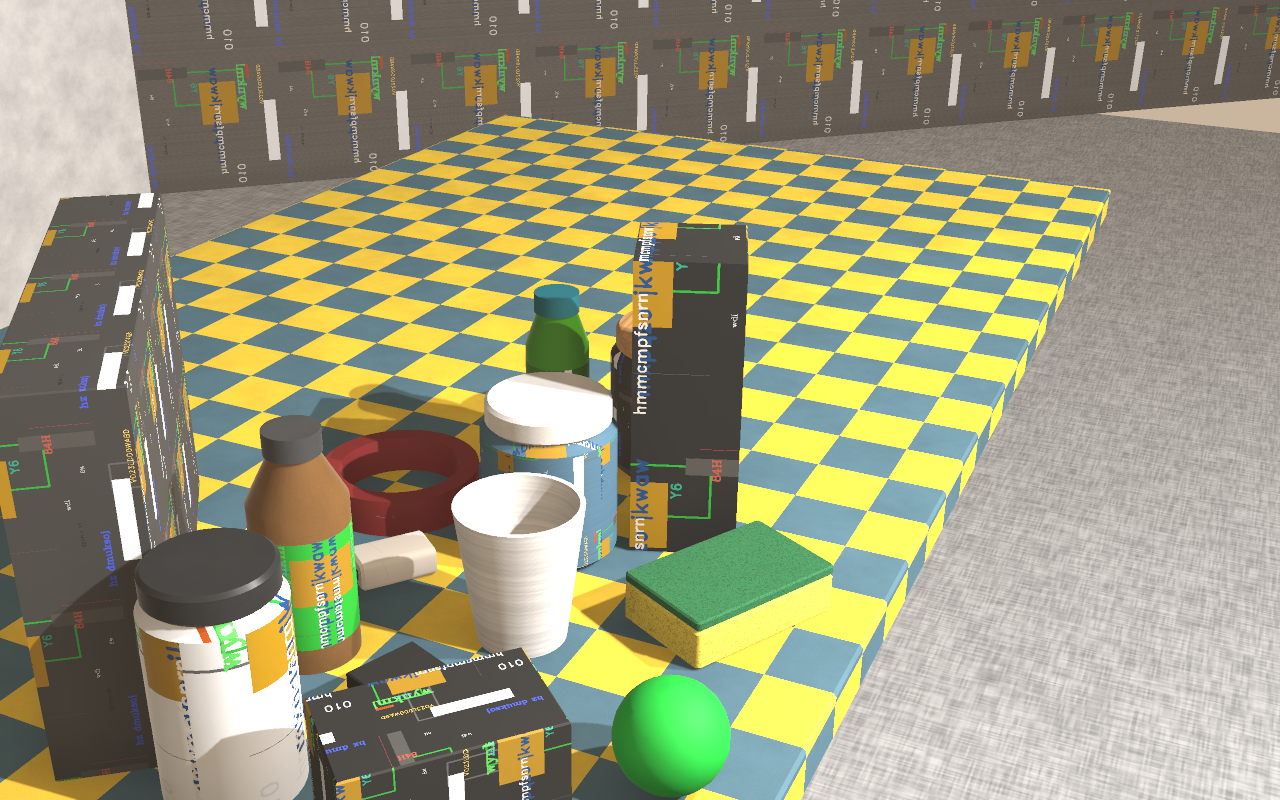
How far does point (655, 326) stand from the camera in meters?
0.795

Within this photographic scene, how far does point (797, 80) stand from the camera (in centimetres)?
443.2

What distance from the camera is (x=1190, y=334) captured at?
3.036m

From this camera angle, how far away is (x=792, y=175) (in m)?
1.619

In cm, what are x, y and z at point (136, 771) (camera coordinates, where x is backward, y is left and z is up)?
(-66.8, 23.7, -17.5)

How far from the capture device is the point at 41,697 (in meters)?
0.639

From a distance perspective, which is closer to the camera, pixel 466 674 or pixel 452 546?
pixel 466 674

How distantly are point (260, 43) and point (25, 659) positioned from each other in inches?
131.06

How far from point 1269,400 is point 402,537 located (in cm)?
233.1

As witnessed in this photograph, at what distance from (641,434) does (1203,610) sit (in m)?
1.505

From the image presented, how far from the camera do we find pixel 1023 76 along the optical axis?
4.727 metres

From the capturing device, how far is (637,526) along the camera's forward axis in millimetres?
850

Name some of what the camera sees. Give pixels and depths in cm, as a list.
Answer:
- sponge (727, 592): 76.0 cm
- plug (394, 560): 81.2 cm

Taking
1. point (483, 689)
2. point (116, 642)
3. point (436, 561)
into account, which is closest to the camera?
point (483, 689)

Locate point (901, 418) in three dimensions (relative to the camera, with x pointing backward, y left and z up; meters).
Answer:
(-1.033, -0.191, -0.013)

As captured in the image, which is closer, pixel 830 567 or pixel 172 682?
pixel 172 682

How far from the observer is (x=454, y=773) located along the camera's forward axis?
553 mm

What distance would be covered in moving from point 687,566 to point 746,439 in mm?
229
